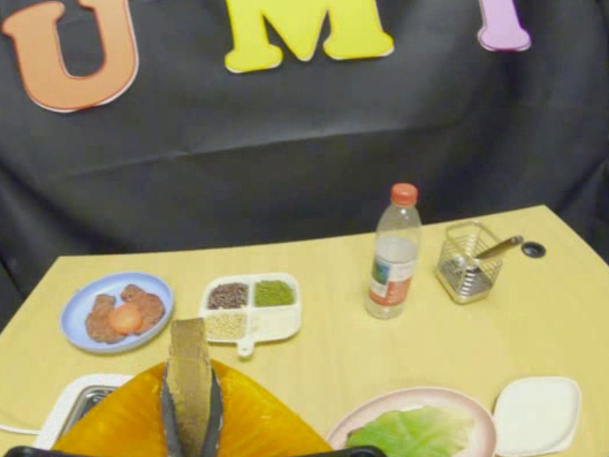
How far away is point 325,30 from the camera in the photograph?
2.135ft

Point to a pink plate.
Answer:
[481,435]

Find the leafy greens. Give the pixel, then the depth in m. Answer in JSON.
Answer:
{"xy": [420, 442], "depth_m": 0.330}

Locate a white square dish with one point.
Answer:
(538, 416)

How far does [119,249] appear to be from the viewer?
81.2 cm

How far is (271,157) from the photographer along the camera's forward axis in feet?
2.542

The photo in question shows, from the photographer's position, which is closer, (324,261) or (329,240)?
(324,261)

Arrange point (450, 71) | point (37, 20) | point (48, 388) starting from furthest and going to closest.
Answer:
1. point (450, 71)
2. point (37, 20)
3. point (48, 388)

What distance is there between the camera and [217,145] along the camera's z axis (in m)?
0.739

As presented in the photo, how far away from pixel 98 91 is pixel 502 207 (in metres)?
1.069

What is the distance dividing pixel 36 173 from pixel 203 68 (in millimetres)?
460

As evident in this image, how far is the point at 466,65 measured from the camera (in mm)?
714

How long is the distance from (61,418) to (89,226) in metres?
0.640

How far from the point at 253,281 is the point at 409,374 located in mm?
321

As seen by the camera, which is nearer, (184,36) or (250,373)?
(250,373)

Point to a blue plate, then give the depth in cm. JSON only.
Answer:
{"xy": [78, 329], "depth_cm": 51.4}

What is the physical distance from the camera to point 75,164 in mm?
680

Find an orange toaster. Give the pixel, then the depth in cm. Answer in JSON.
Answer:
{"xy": [252, 428], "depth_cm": 9.4}

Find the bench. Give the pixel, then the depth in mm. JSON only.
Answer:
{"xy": [345, 347], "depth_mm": 520}

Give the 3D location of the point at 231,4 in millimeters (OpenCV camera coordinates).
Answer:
(-111, -498, 586)

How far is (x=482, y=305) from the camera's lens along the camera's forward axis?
56.9 cm

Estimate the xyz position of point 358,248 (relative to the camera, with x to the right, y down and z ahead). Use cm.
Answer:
(11.2, 4.6, 75.3)

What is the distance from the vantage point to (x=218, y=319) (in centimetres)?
55.1
